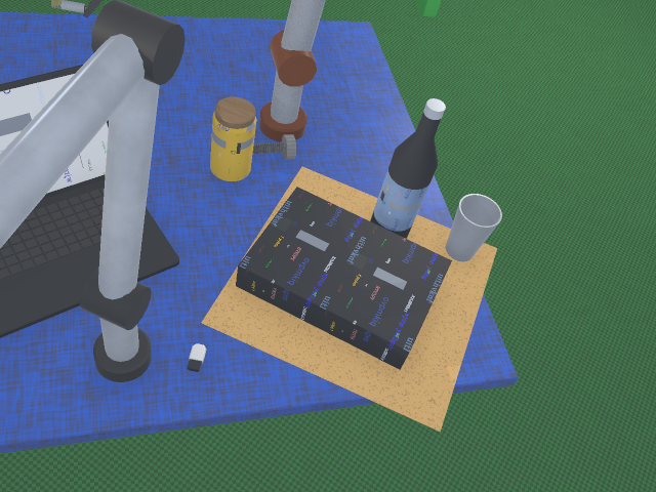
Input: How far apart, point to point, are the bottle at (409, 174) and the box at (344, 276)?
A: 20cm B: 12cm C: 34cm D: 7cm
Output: A: 20cm
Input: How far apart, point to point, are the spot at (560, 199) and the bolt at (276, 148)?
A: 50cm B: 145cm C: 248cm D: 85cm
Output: B: 145cm
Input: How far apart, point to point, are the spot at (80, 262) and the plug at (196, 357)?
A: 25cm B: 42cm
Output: A: 25cm
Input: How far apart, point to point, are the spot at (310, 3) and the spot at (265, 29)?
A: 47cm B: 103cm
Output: A: 47cm
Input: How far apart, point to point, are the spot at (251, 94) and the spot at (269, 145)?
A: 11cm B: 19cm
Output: B: 19cm
